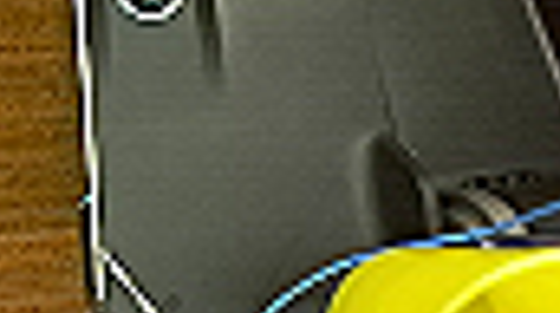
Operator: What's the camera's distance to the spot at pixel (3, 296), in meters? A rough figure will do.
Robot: 0.67 meters or so.
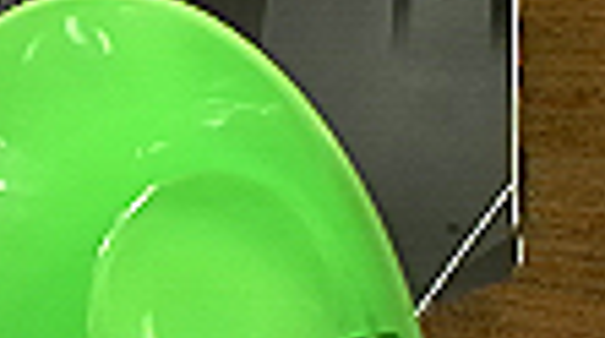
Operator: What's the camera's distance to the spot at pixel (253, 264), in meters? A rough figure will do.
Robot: 0.16 meters or so.
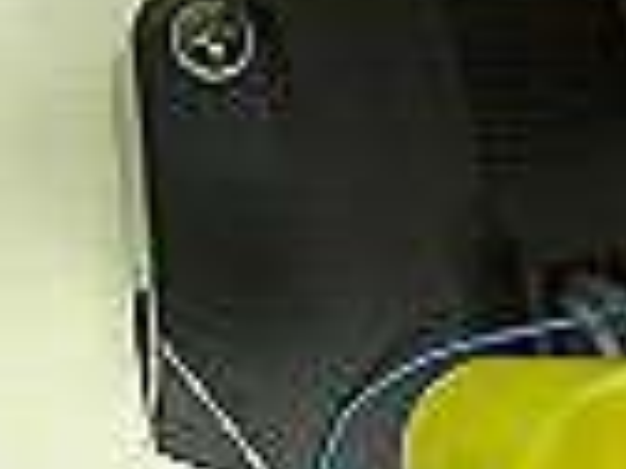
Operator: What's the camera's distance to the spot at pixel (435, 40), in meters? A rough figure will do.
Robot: 0.47 meters or so.
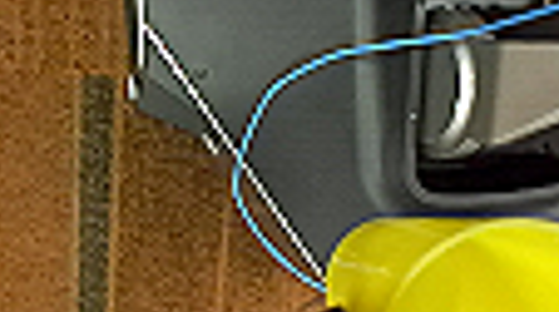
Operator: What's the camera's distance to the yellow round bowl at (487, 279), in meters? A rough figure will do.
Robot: 0.18 meters or so.
